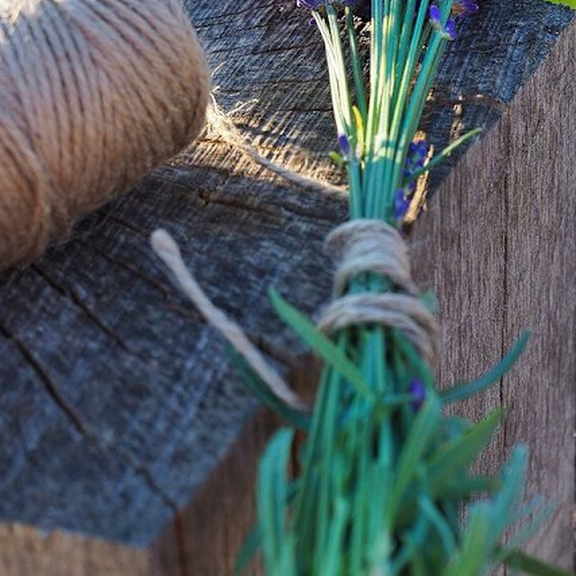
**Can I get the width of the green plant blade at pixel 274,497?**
0.2 in

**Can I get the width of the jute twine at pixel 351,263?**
2.4 in

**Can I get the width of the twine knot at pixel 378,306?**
0.9 in

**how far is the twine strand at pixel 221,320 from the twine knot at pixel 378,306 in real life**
1.3 in

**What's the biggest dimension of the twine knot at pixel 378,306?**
1.3 in

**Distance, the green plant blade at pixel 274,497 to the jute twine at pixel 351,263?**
2.6 in

